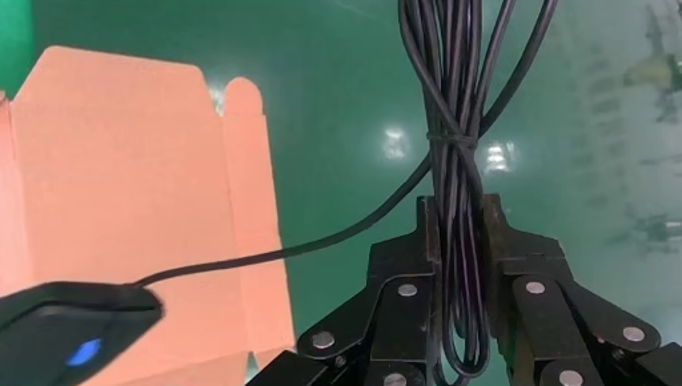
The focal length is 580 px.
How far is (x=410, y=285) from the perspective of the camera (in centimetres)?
11.6

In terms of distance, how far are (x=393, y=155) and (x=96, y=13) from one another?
0.409 meters

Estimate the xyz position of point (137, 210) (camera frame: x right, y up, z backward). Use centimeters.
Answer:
(-16.8, -1.6, -51.5)

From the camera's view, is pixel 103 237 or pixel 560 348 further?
pixel 103 237

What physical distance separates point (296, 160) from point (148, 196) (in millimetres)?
211

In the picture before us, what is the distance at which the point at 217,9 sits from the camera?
692mm

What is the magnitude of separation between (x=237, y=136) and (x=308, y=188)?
0.413 feet

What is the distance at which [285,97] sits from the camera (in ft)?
2.358

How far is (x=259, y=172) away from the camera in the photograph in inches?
23.79

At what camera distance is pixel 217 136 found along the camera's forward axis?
0.582 metres

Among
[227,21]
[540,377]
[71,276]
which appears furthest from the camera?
[227,21]

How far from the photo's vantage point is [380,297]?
0.114 m

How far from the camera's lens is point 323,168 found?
2.378 ft

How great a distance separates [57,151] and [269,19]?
34.5cm

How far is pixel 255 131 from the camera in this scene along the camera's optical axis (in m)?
0.613

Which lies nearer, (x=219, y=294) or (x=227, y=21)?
(x=219, y=294)

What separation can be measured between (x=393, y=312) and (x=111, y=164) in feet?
1.478

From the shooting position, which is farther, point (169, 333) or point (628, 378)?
point (169, 333)

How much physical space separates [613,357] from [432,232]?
0.054 meters

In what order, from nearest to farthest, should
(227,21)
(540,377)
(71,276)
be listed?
(540,377)
(71,276)
(227,21)

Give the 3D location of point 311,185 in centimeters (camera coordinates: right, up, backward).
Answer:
(-3.3, 0.8, -70.0)

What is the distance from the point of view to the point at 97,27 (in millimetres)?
588

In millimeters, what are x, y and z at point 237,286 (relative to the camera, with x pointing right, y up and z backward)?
(-95, -89, -566)
